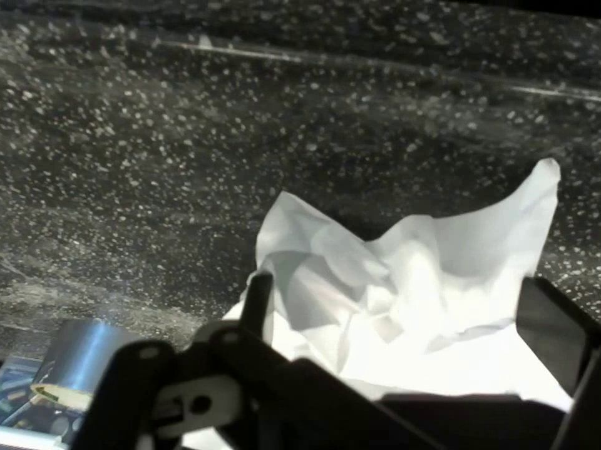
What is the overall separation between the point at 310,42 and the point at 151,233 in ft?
0.421

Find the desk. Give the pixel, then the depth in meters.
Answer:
[96, 157], 0.176 meters

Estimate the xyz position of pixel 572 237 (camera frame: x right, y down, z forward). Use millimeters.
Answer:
(97, 5, 162)

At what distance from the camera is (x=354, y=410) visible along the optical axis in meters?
0.081

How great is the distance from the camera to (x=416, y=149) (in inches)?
5.60

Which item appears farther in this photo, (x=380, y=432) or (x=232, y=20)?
(x=232, y=20)

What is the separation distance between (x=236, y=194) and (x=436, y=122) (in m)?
0.081

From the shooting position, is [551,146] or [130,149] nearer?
[551,146]

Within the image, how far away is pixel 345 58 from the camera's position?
4.83 inches

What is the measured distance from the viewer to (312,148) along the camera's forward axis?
0.150 metres

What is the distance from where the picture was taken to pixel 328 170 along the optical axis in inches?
6.19

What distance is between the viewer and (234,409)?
0.098 meters

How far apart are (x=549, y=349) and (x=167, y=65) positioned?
140mm

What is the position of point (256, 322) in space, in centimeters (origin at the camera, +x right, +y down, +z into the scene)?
(-1.2, 2.6, 12.3)

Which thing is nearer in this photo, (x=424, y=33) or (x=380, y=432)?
(x=380, y=432)

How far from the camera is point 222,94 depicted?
0.139m

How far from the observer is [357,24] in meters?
0.125

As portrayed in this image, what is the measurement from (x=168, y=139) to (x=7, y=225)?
0.434 feet
